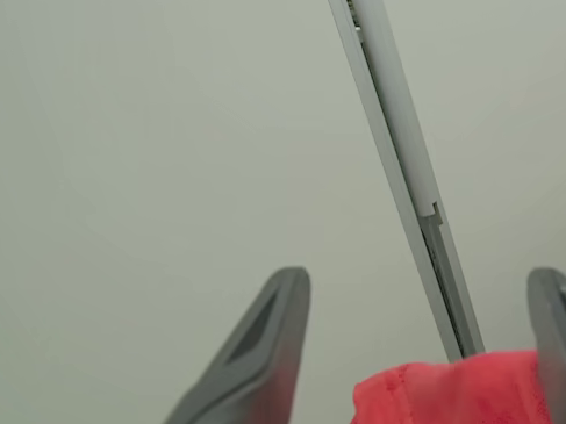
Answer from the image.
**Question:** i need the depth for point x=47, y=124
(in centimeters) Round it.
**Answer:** About 60 cm

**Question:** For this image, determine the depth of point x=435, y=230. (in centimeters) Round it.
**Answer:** About 79 cm

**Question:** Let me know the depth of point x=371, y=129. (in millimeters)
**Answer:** About 742 mm

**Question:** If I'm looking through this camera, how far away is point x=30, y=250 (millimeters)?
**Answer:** About 592 mm

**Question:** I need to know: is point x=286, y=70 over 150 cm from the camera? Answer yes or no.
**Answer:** No

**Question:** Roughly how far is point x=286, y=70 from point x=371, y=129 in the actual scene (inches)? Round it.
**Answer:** About 5 in

